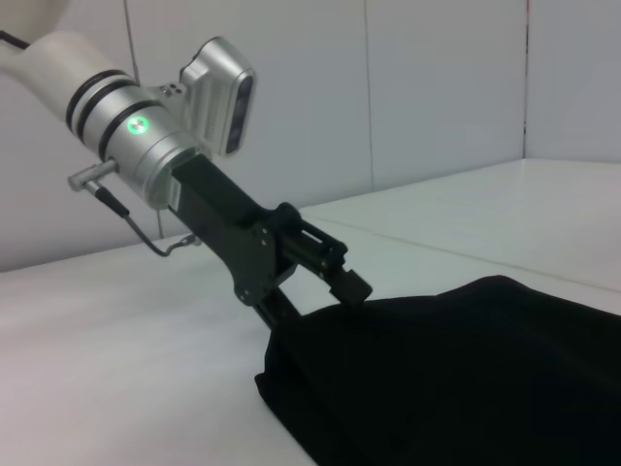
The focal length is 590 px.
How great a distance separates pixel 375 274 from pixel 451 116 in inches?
23.28

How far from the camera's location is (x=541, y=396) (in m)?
0.34

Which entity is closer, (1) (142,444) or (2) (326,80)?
(1) (142,444)

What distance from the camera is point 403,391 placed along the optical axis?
0.35 m

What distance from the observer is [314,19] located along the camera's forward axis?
0.88m

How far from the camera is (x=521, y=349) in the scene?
38.9 cm

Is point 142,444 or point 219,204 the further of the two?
point 219,204

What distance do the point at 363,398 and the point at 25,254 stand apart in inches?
20.85

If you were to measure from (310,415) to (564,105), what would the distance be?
96.7cm

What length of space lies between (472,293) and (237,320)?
0.19 metres

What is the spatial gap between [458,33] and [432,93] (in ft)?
0.38

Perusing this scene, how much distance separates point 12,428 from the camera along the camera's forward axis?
0.35 metres

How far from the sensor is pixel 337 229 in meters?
0.78

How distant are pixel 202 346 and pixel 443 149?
758 mm

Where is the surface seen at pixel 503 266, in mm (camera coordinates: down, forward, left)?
(31, 578, -183)

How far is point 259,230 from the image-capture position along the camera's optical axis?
14.85 inches

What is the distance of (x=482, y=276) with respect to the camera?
55.2 cm

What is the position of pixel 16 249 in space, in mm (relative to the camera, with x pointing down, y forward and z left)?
(18, 706, 356)

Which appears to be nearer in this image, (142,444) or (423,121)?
(142,444)

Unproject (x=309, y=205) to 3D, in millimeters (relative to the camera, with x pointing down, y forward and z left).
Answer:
(-47, 945, 12)

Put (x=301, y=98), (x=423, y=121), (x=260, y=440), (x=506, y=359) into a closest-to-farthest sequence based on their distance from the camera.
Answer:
(x=260, y=440), (x=506, y=359), (x=301, y=98), (x=423, y=121)

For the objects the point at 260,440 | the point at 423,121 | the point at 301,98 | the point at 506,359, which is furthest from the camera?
the point at 423,121

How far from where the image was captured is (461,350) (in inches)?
15.53
